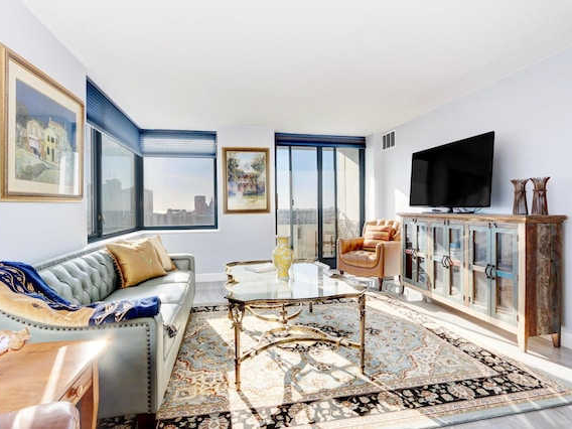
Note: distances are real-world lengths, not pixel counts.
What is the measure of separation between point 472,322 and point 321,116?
321 cm

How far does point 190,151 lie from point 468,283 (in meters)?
4.47

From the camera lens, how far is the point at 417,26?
2365 mm

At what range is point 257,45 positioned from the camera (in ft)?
8.58

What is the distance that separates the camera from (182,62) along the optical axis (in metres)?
2.91

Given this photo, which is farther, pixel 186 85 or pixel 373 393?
pixel 186 85

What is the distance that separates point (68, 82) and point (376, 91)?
3036 mm

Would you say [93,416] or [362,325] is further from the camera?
[362,325]

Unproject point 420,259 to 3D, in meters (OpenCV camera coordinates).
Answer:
(1.64, 0.55, 3.93)

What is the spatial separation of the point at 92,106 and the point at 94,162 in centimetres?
64

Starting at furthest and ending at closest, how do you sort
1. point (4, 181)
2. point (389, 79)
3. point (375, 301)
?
point (375, 301), point (389, 79), point (4, 181)

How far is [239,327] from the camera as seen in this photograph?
2.08 meters

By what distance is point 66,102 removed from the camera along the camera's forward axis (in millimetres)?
2589

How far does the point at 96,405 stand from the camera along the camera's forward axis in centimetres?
135

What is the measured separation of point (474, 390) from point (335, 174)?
4.44 metres

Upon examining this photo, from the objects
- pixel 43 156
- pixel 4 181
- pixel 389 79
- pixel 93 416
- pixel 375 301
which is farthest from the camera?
pixel 375 301

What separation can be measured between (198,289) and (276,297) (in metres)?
2.74

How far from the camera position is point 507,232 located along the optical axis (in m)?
2.78

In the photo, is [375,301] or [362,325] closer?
[362,325]

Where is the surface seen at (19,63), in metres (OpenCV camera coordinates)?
(-1.67, -0.94, 2.00)

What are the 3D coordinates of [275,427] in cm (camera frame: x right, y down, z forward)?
(-6, 114, 171)

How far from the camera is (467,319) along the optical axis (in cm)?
334

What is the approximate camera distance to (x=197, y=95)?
3754 mm
